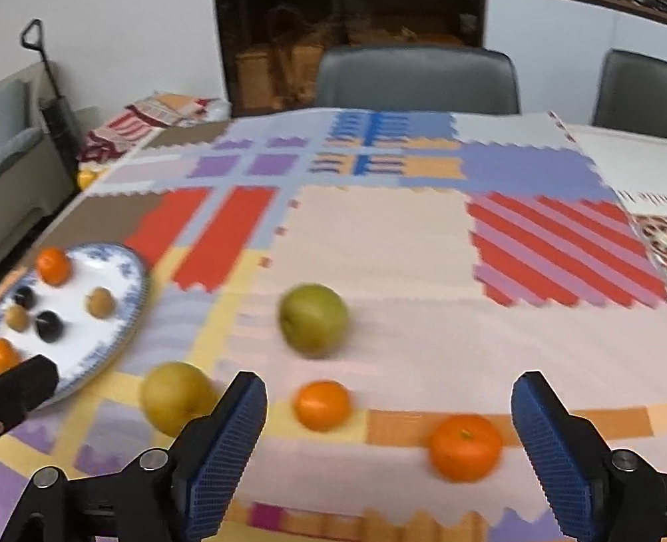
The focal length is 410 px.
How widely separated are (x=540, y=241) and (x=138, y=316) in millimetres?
376

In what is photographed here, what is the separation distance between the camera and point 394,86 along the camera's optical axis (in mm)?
674

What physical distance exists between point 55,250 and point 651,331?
1.881 feet

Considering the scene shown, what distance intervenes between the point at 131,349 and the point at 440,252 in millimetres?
282

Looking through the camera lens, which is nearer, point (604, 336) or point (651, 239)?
point (604, 336)

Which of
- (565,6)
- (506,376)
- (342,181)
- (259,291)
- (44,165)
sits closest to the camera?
(506,376)

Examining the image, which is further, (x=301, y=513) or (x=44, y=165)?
(x=44, y=165)

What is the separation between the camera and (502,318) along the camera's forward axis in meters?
0.294

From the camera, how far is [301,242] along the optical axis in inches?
15.45

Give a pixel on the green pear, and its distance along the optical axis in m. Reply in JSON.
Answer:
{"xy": [312, 319], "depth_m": 0.263}

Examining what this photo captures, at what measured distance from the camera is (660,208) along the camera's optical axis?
0.392 metres

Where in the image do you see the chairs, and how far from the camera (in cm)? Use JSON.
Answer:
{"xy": [417, 79], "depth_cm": 66.5}

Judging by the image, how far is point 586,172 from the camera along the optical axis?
0.459 m

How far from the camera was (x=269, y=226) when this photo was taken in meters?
0.417

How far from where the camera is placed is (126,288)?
35.1 centimetres

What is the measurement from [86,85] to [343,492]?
2174 mm

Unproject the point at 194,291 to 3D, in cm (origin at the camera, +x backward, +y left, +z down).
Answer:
(-35.2, 12.4, 1.9)

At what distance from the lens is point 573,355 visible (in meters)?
0.258

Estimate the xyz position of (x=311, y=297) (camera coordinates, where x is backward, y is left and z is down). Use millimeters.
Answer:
(-269, 14, 17)
